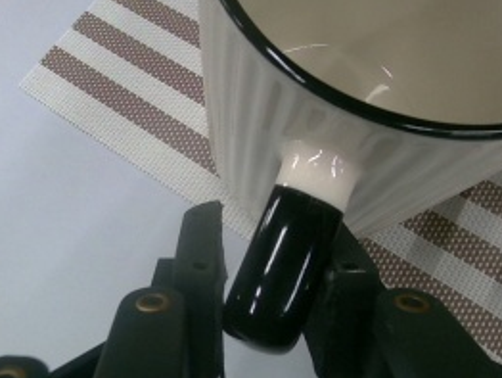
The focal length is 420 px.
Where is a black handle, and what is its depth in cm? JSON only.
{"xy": [271, 296], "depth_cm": 6.4}
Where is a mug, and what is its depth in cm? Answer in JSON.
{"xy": [347, 73], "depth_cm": 16.8}
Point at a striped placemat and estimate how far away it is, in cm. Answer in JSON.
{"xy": [115, 77], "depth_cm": 18.5}
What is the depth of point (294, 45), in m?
0.17
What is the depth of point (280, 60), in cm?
6.4
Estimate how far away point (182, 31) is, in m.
0.19
